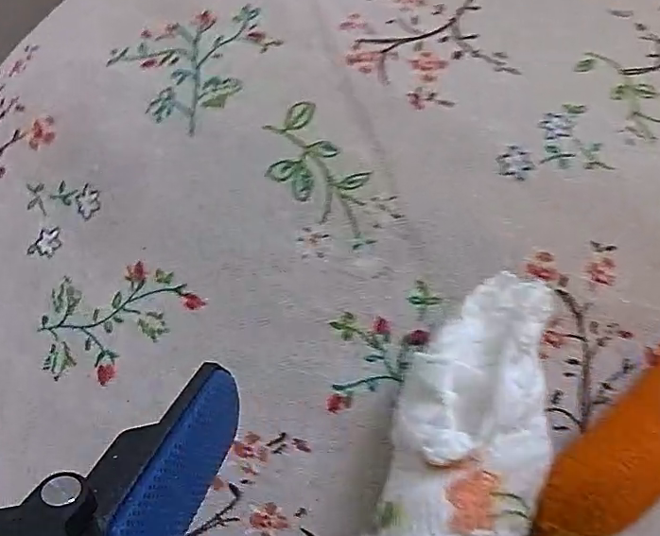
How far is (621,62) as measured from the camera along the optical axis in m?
0.17

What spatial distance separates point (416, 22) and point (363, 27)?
1.7 centimetres

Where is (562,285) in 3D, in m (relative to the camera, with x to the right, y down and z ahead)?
(0.064, 0.006, 0.153)

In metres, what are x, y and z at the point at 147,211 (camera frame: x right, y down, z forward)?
(-0.054, -0.015, 0.165)

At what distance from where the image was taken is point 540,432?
12.8 centimetres

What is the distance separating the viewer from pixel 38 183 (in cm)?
16.9

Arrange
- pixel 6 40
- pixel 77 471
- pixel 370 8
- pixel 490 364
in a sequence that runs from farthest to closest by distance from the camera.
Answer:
pixel 6 40
pixel 370 8
pixel 77 471
pixel 490 364

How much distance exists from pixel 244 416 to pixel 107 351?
0.143ft

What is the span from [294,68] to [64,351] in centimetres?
10.9

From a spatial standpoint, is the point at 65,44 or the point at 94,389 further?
the point at 65,44

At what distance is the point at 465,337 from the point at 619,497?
54mm

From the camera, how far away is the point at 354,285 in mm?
158

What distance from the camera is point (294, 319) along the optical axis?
0.16 m

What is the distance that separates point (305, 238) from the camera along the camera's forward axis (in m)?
0.16

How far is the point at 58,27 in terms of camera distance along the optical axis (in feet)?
0.60

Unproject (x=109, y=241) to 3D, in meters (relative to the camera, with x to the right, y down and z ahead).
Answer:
(-0.066, -0.007, 0.164)

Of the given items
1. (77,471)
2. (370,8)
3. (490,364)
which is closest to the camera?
(490,364)

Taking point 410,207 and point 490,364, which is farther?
point 410,207

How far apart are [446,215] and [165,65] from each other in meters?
0.10

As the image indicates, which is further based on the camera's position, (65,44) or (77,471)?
(65,44)

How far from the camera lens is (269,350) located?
15.7cm

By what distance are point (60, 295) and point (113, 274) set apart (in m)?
0.02

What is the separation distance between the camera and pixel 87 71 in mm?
176
